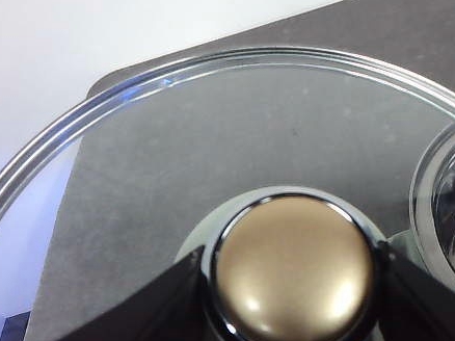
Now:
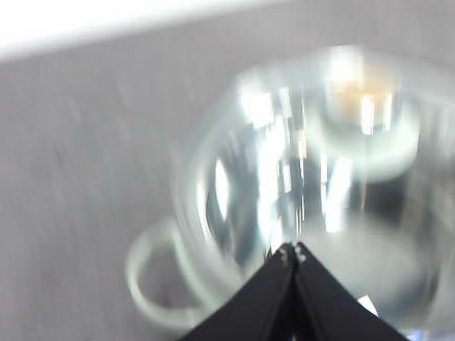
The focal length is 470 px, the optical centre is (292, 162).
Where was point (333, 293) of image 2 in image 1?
on the gripper
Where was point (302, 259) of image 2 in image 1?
on the gripper
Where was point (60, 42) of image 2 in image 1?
[294, 24]
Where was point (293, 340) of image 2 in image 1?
on the gripper
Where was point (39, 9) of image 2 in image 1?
out of view
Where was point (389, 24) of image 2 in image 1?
out of view
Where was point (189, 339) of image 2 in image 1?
on the gripper
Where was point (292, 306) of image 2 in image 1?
on the gripper
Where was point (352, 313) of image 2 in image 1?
on the gripper
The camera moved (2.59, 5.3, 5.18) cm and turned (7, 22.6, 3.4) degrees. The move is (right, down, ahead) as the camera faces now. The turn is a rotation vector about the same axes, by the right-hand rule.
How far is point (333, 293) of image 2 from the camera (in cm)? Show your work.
Match in image 1: it moves with the camera, so can't triangulate
Depth by eye ≈ 9.8 cm
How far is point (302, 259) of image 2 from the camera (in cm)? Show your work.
Match in image 1: it moves with the camera, so can't triangulate
Depth by eye ≈ 11.7 cm
